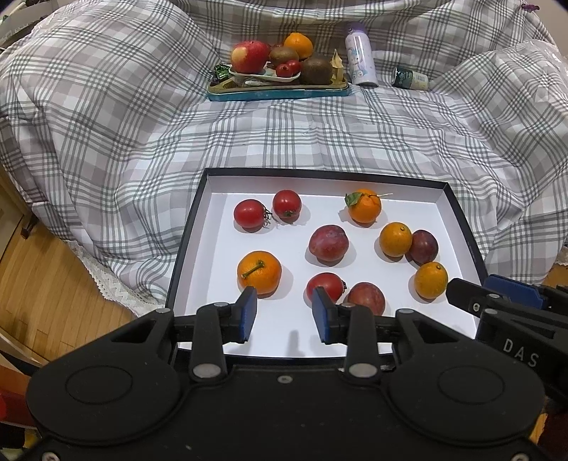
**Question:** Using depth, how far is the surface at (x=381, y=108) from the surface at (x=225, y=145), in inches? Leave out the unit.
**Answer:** 13.4

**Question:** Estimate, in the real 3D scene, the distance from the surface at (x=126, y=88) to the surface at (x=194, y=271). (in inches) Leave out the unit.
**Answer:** 14.6

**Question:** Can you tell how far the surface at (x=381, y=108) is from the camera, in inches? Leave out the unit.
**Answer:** 19.5

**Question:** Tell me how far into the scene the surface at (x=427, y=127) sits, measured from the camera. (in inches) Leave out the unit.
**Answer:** 18.1

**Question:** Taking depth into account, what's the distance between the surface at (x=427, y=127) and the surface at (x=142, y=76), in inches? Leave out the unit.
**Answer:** 22.9

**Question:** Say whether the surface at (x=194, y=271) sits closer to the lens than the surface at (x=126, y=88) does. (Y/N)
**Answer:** Y

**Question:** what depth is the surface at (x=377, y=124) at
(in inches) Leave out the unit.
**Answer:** 18.0

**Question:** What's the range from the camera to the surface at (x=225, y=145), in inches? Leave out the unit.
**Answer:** 16.0

